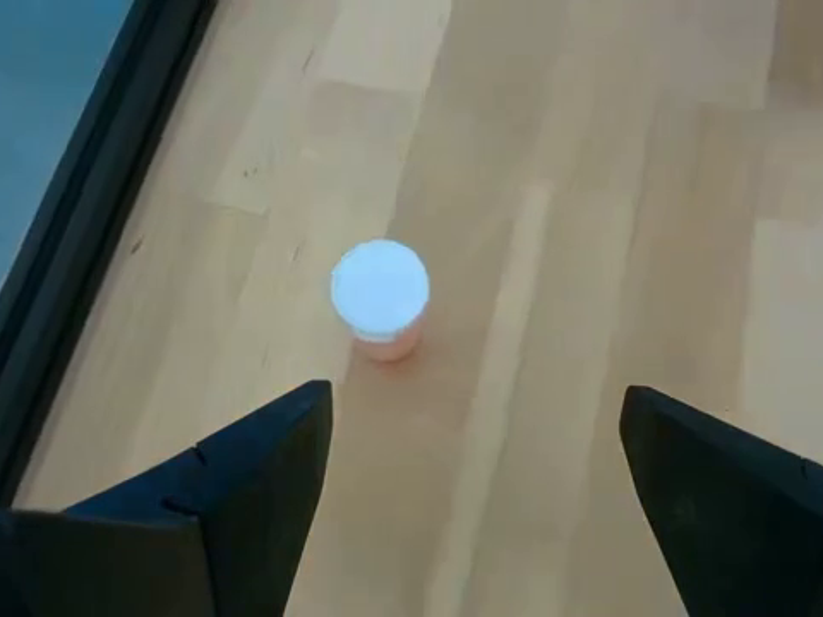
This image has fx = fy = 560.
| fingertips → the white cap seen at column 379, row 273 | 5.4 cm |
